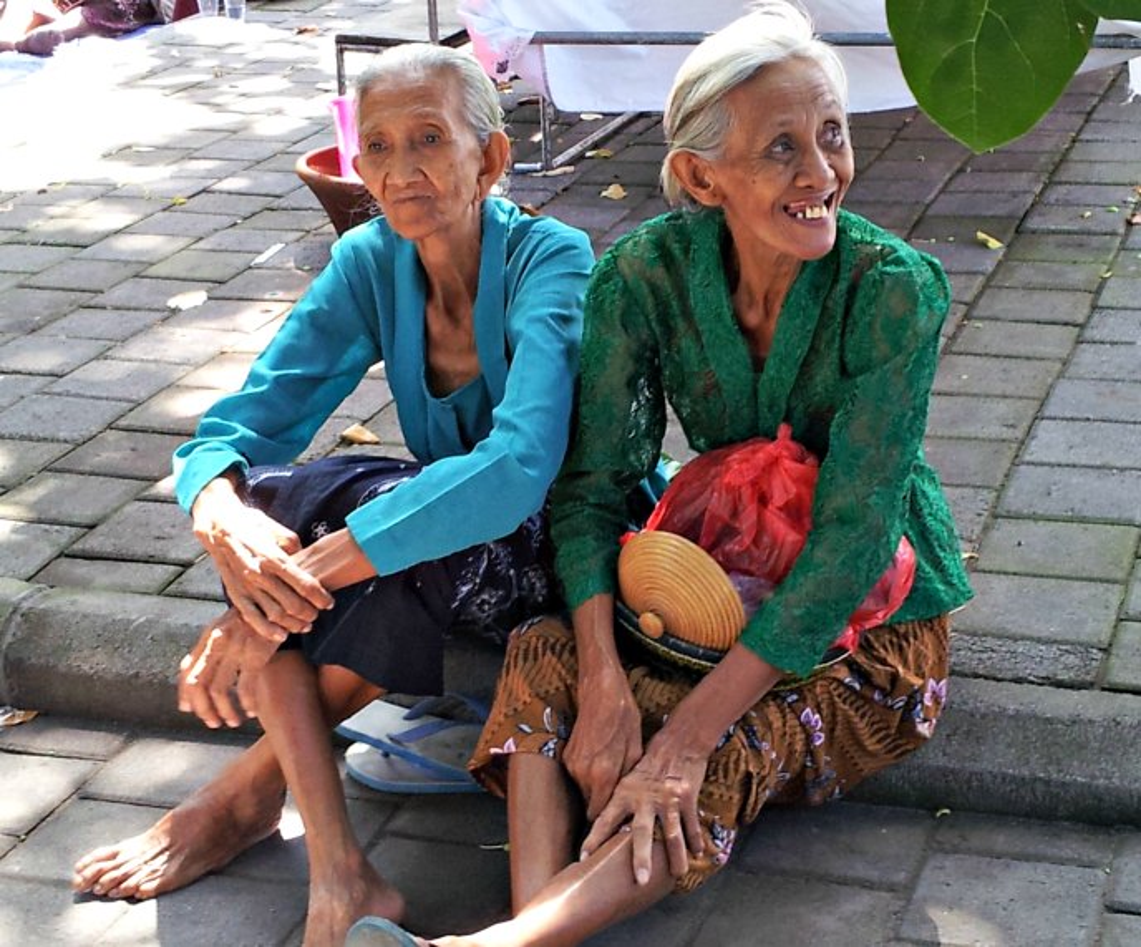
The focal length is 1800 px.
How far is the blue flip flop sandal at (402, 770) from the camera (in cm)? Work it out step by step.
Endpoints: (344, 753), (479, 792)
Physical size ≈ 23.9 cm
Apparent size = √((479 - 344)² + (792 - 753)²) = 141 px
Distance = focal length · physical size / apparent size = 1800 · 23.9 / 141 = 305.1 cm
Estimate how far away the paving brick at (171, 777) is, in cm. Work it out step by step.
Endpoints: (81, 793), (243, 748)
Physical size ≈ 29.8 cm
Apparent size = √((243 - 81)² + (793 - 748)²) = 168 px
Distance = focal length · physical size / apparent size = 1800 · 29.8 / 168 = 319.3 cm
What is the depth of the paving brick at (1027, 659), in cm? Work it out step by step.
Endpoints: (951, 653), (1099, 669)
Physical size ≈ 24.9 cm
Apparent size = √((1099 - 951)² + (669 - 653)²) = 149 px
Distance = focal length · physical size / apparent size = 1800 · 24.9 / 149 = 300.8 cm
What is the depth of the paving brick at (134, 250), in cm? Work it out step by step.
Endpoints: (78, 256), (191, 238)
Physical size ≈ 36.2 cm
Apparent size = √((191 - 78)² + (256 - 238)²) = 114 px
Distance = focal length · physical size / apparent size = 1800 · 36.2 / 114 = 571.6 cm
